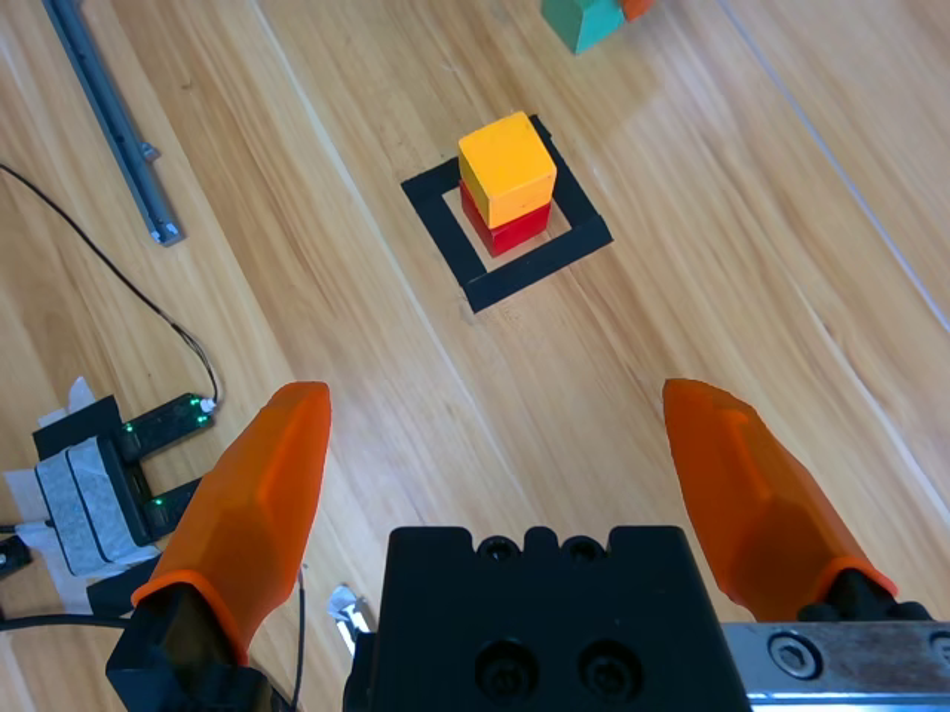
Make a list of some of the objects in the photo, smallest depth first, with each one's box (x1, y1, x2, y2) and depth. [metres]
1. yellow cube: [459, 111, 557, 228]; 0.307 m
2. black electronic device: [33, 393, 214, 546]; 0.351 m
3. red cube: [460, 181, 552, 257]; 0.356 m
4. black tape square: [402, 116, 613, 313]; 0.377 m

